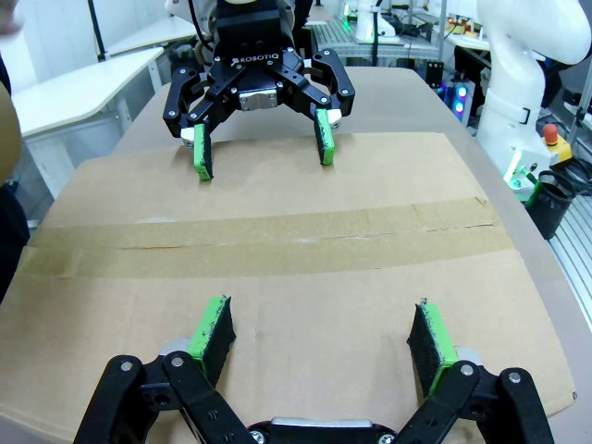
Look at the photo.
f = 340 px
Tell me which of the spot at (164, 364) and the box near (277, 277) sits nearer to the lens. Answer in JSON. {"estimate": "spot at (164, 364)"}
From the camera, how far is the tape near (268, 242)? Report lengths in cm. Answer in JSON. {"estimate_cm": 19}
Using depth, how far is the tape near (268, 242) from the box near (277, 277)? Report lengths in cm. Answer in JSON. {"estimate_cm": 3}
